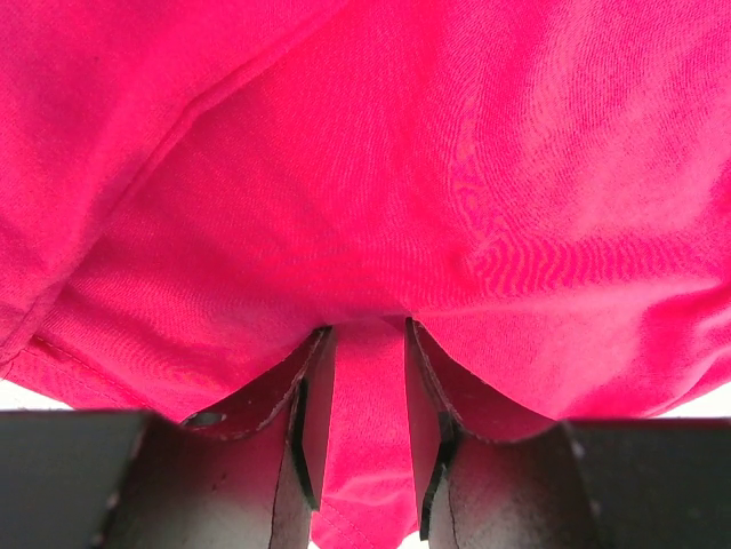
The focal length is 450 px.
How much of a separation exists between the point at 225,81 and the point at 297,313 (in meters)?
0.07

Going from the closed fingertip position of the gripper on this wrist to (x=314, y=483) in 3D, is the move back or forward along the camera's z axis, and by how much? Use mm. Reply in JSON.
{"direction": "back", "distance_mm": 47}

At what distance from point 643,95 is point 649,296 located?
70mm

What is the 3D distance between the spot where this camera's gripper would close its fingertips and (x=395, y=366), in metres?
0.02

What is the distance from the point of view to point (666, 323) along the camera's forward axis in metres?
0.16

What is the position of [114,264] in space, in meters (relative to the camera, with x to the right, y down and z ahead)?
(-0.074, -0.003, 0.127)

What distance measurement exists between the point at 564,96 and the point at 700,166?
0.05 m

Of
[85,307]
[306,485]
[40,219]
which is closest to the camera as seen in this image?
[306,485]

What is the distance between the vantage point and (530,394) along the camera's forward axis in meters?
0.18

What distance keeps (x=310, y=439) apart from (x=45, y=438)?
0.215 feet

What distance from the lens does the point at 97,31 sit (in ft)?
0.30

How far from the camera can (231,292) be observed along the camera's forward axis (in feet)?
0.45

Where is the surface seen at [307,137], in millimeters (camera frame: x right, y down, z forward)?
(-16, -34, 112)

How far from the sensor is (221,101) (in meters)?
0.10

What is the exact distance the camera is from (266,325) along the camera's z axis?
146 millimetres

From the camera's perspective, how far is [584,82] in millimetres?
109

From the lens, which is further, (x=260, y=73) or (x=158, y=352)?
(x=158, y=352)

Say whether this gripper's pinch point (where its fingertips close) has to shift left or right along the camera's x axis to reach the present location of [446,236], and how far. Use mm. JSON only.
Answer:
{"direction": "right", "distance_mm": 24}

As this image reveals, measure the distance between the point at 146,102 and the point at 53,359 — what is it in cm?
9.8

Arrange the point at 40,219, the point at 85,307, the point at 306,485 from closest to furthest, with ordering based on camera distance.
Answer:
1. the point at 306,485
2. the point at 40,219
3. the point at 85,307

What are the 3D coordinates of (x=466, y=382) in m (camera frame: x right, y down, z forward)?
(0.020, 0.022, 0.093)

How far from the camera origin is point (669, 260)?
0.460 ft

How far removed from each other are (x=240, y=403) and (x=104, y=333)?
0.08 metres

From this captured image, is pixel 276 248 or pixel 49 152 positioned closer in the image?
pixel 49 152

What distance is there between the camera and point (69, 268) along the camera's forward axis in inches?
4.45

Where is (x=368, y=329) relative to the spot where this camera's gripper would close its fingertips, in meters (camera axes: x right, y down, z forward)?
(0.000, 0.000, 0.002)

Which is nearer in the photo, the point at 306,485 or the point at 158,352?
the point at 306,485
